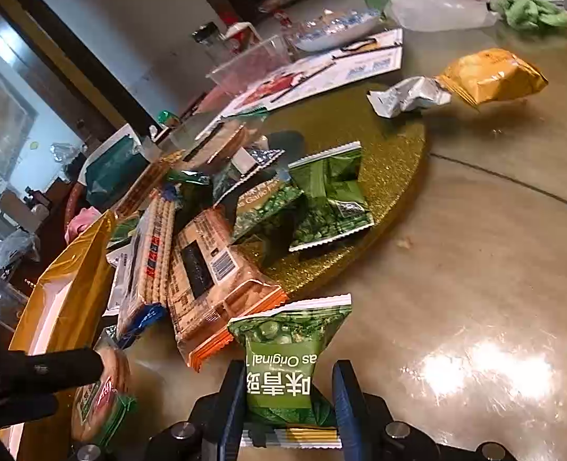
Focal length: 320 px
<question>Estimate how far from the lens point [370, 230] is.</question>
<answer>About 17.9 centimetres.</answer>
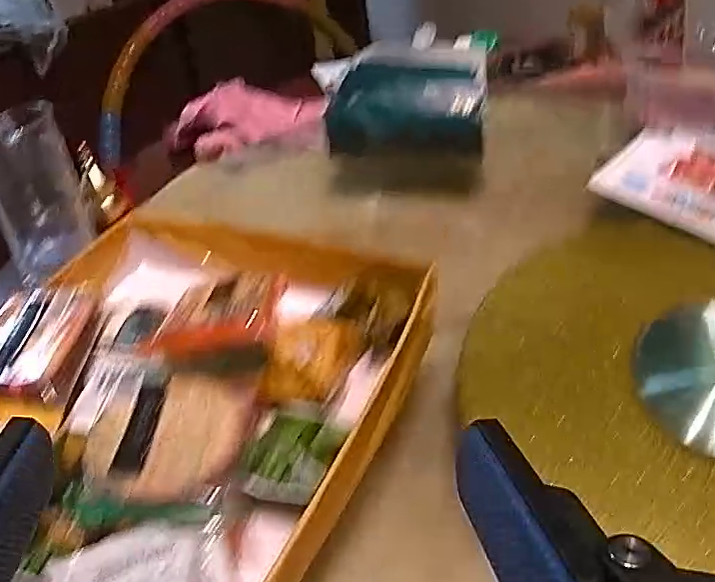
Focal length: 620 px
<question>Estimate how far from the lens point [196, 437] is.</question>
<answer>About 24.8 centimetres.</answer>
